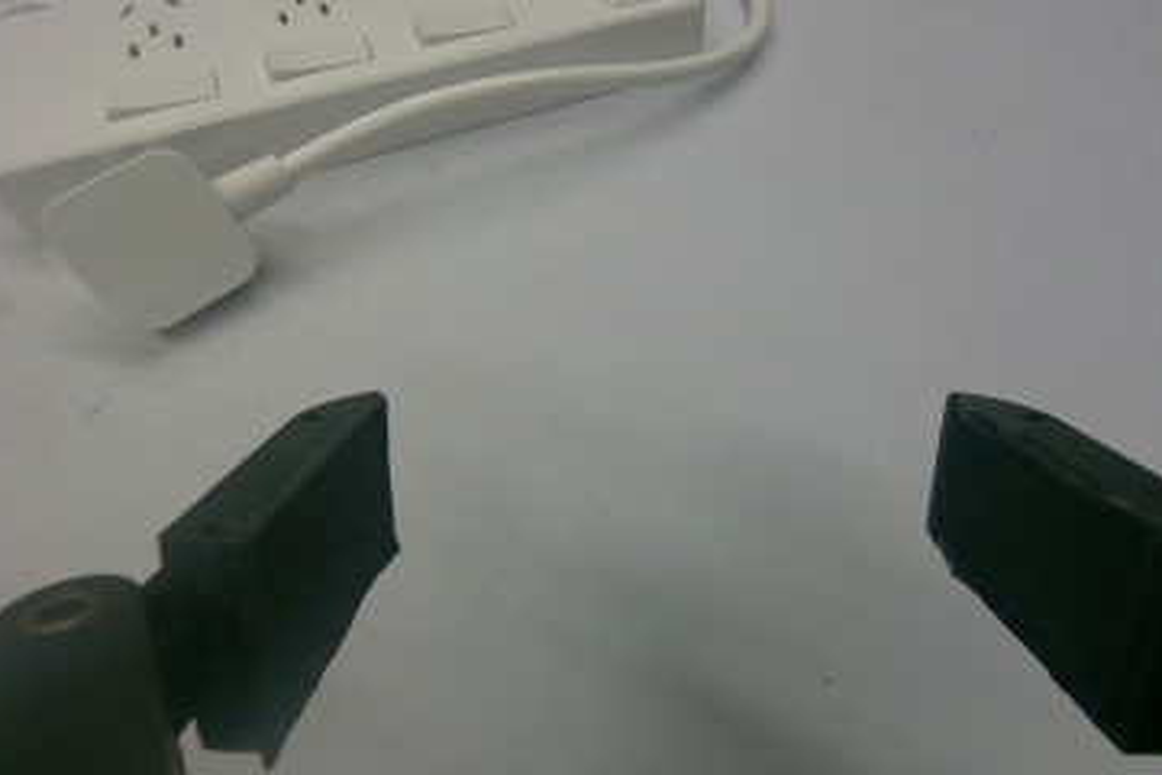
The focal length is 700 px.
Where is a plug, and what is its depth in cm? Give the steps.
Position in the image: (146, 234)
Endpoints: (81, 279), (283, 171)
Apparent size = √((283 - 81)² + (279 - 171)²) = 229 px
True size ≈ 5.2 cm
Distance from the camera = focal length × true size / apparent size = 700 × 5.2 / 229 = 15.9 cm
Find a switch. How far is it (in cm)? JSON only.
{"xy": [295, 59], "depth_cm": 20.1}
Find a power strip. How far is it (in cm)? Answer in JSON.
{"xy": [217, 79], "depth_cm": 20.0}
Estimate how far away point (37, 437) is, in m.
0.166
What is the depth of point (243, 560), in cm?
6.3
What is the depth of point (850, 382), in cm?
17.4
